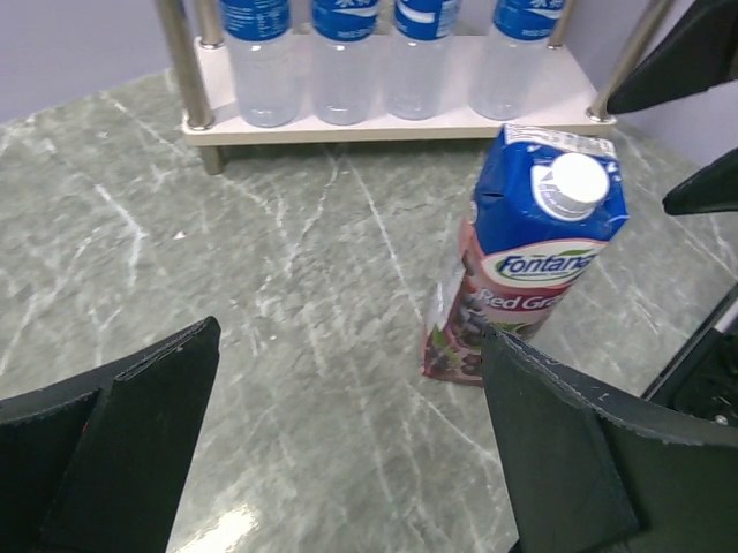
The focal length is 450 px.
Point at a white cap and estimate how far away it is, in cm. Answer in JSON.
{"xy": [570, 190], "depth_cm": 21.3}
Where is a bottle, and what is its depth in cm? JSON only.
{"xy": [257, 23], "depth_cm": 39.3}
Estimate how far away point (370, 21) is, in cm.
41.3
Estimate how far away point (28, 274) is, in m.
0.435
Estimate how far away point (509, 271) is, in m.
0.258
